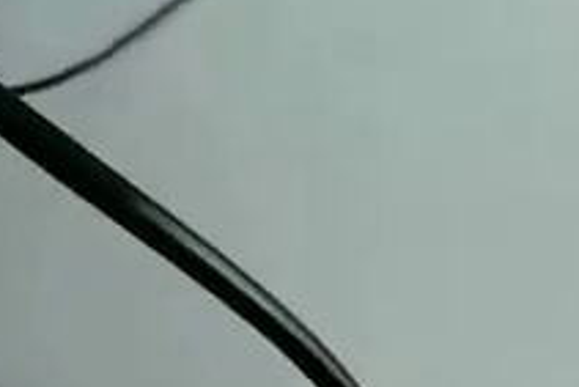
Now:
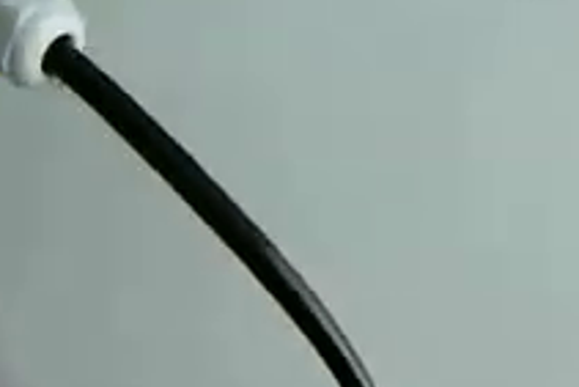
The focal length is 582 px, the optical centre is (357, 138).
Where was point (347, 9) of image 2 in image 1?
out of view
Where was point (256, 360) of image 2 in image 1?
hidden
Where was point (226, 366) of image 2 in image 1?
[231, 333]
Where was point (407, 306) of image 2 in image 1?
[408, 227]
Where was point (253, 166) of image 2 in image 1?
[223, 122]
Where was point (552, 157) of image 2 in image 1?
[533, 43]
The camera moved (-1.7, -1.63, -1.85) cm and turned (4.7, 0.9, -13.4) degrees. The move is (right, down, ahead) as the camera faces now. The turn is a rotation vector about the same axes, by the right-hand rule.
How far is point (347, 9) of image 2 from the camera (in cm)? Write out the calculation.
Same point in image 1: out of view, so can't triangulate
Depth by eye ≈ 46.5 cm
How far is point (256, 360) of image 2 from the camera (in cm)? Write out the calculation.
Same point in image 1: hidden, so can't triangulate
Depth by eye ≈ 24.0 cm
